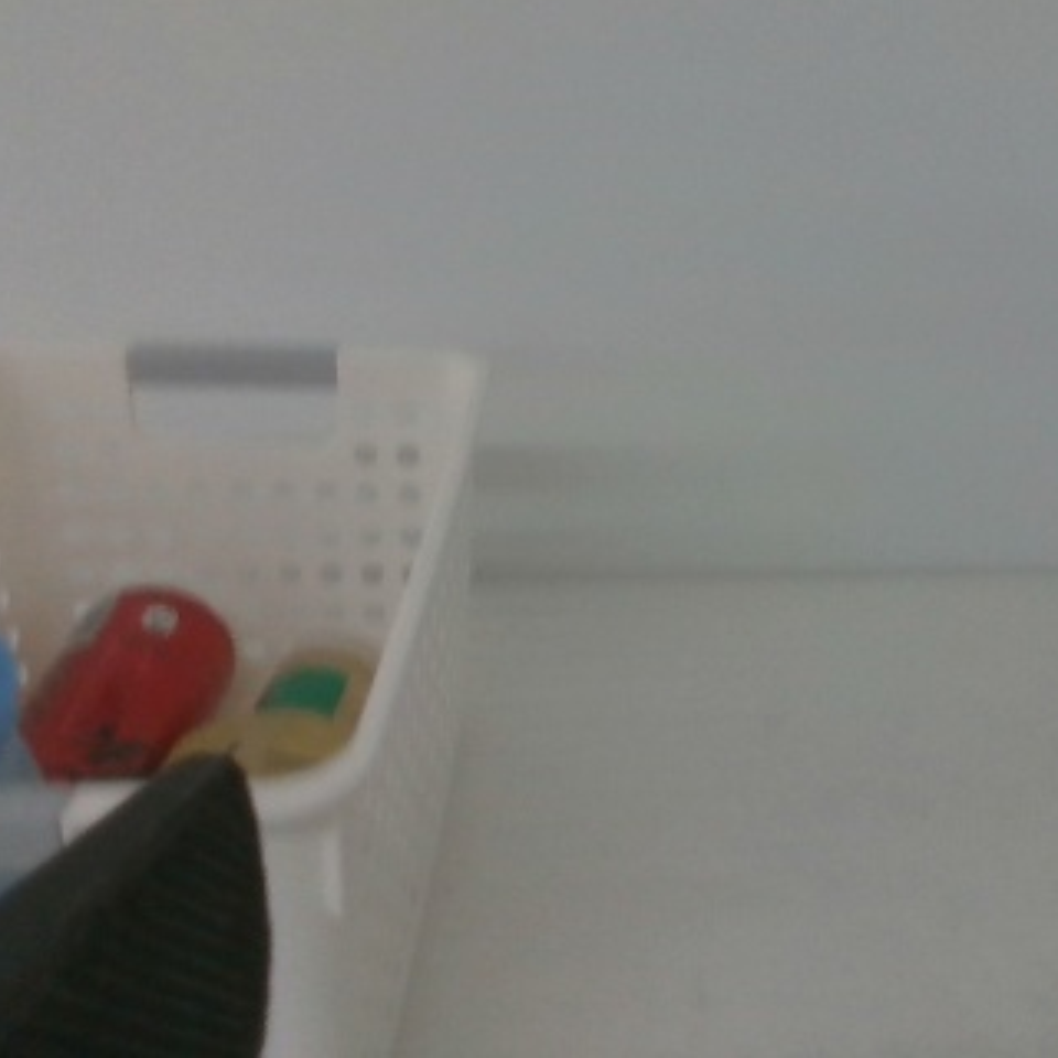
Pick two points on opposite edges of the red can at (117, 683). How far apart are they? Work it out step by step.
Actual span ≈ 4.9 cm
Edge pixels: (68, 649), (187, 733)
Apparent span = √((187 - 68)² + (733 - 649)²) = 146 px
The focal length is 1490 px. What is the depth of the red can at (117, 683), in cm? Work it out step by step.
Distance = focal length · actual span / apparent span = 1490 · 4.9 / 146 = 50.0 cm
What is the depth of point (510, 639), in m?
0.633
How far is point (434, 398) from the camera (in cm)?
53.1
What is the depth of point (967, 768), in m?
0.551
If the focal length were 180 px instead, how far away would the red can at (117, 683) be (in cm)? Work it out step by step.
Distance = focal length · actual span / apparent span = 180 · 4.9 / 146 = 6.0 cm
